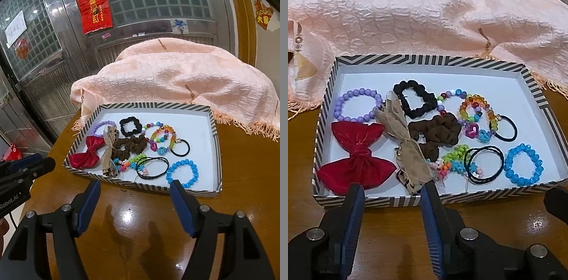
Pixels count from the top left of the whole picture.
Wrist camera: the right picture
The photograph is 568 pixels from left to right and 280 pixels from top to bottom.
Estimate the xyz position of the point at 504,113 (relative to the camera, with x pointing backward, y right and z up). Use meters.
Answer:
(-0.358, 0.122, 0.042)

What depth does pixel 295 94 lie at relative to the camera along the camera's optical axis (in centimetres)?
30.4

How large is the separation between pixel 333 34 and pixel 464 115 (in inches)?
10.16

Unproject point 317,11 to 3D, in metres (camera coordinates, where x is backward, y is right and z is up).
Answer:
(-0.306, -0.173, 0.208)

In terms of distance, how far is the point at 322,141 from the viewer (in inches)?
10.15

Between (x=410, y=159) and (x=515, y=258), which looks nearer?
(x=515, y=258)

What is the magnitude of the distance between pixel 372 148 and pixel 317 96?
0.13 metres

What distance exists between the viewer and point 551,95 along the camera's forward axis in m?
0.42

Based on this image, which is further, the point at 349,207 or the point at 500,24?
the point at 500,24

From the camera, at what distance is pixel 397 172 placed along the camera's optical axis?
0.883ft

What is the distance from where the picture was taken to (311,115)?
0.31 meters

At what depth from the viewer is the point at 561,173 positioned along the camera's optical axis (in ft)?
0.99

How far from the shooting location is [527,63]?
443mm

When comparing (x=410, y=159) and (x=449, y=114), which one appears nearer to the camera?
(x=410, y=159)

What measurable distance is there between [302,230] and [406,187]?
12.8 centimetres

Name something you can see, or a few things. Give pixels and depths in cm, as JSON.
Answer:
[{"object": "striped tray", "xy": [538, 94], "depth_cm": 35.7}]

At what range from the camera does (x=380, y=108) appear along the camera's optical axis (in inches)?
12.39

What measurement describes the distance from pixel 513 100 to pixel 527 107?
0.03 meters
